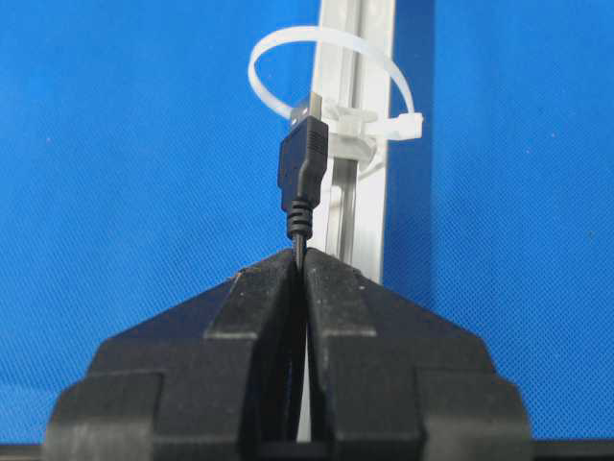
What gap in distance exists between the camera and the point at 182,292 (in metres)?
0.217

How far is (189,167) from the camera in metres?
0.239

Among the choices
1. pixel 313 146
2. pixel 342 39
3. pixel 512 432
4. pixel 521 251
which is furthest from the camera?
pixel 521 251

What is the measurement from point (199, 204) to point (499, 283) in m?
0.113

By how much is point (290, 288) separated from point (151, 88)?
0.500ft

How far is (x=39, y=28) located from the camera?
0.266 m

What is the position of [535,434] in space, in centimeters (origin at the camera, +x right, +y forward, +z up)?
(7.5, 20.1, -6.3)

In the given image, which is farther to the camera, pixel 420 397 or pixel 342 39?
pixel 342 39

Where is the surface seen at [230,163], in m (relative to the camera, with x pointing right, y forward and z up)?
(-0.028, 0.240, 0.029)

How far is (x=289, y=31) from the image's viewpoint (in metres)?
0.177

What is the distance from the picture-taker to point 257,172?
0.239 meters

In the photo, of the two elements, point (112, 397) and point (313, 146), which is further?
point (313, 146)

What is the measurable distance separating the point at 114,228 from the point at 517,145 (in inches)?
6.27

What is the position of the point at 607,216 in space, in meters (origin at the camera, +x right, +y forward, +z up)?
(0.116, 0.236, 0.009)

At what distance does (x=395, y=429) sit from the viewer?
0.254ft

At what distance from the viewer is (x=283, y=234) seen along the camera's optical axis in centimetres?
22.8

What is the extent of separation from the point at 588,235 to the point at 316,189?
135mm

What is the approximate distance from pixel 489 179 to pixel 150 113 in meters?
0.136

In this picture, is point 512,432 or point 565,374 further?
point 565,374

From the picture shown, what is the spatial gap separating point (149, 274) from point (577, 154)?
172mm

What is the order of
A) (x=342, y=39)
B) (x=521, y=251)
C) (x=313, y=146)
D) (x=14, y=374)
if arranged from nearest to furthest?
(x=313, y=146) < (x=342, y=39) < (x=14, y=374) < (x=521, y=251)

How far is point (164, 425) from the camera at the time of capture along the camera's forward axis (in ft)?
0.258

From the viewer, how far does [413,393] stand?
0.080m
